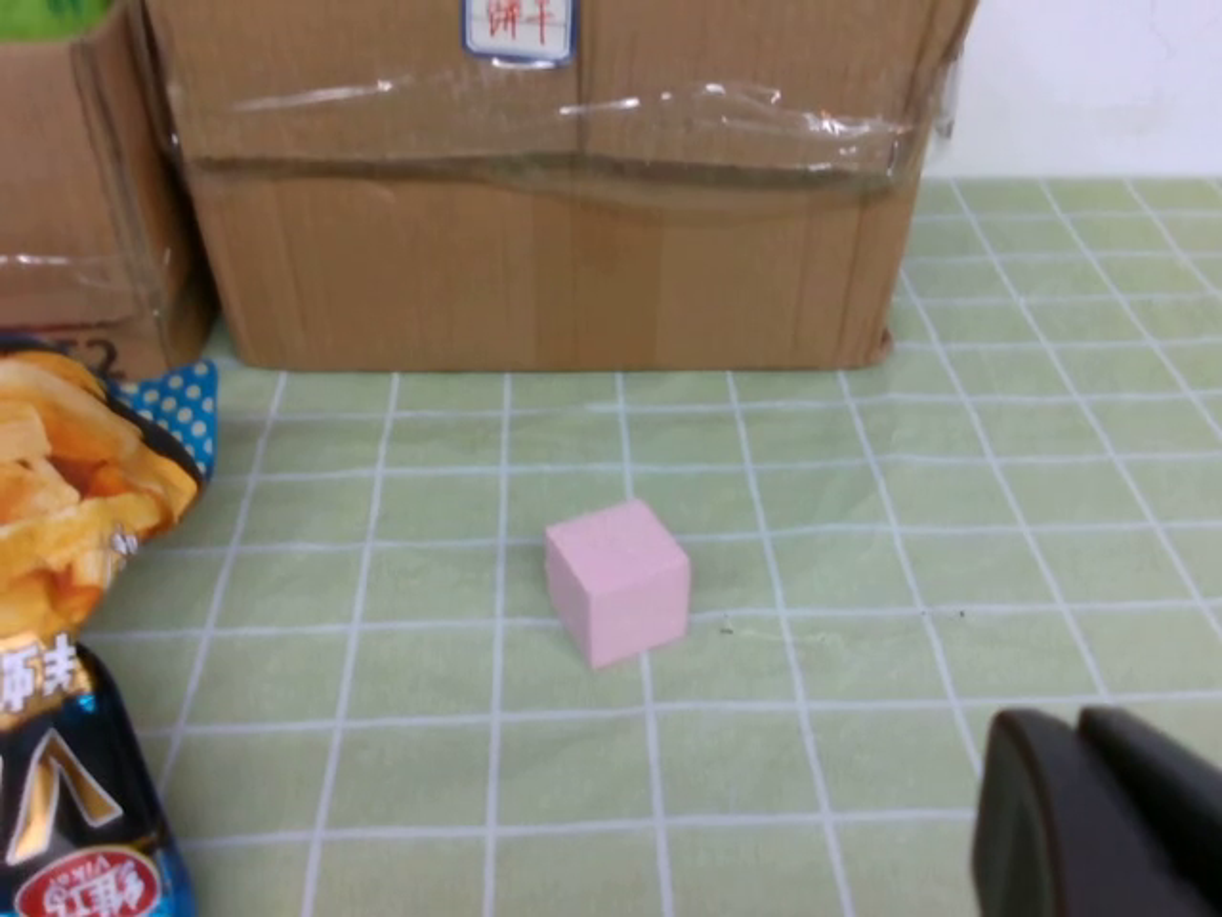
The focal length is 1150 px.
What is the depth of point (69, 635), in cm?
32.3
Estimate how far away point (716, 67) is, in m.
0.410
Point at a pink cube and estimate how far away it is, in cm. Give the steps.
Pixel: (615, 579)
Edges: (597, 512), (643, 649)
Span in the image = sqrt((643 - 597)^2 + (649 - 512)^2) = 145 px
Physical span ≈ 4.8 cm
Distance from the camera = focal length * physical span / span in the image = 1150 * 4.8 / 145 = 38.1 cm
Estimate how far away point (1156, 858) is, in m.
0.086
